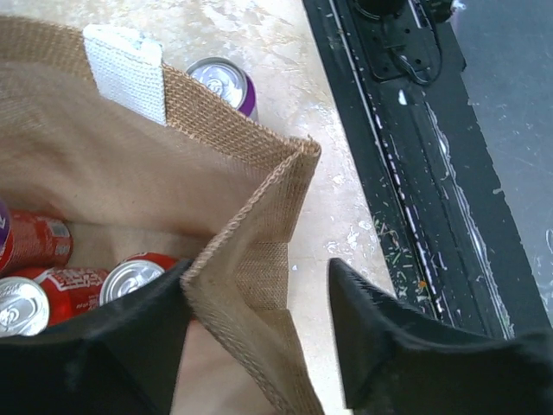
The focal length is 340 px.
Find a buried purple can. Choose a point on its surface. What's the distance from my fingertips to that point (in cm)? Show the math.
Where the fingertips would meet: pixel (262, 267), depth ≈ 14.8 cm
Buried purple can: pixel (218, 73), depth ≈ 27.3 cm
Ahead = object depth − fingertip depth = 27.3 − 14.8 = 12.5 cm
Right of the fingertips ≈ -4.3 cm
Down from the fingertips ≈ -13.6 cm
Total distance = √(ahead² + right² + down²) = √(12.5² + (-4.3)² + (-13.6)²) = 19.0 cm
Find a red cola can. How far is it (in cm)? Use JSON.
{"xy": [139, 270], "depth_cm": 24.5}
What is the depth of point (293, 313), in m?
0.355
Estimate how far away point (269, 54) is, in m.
0.397
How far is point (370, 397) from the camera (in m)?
0.086
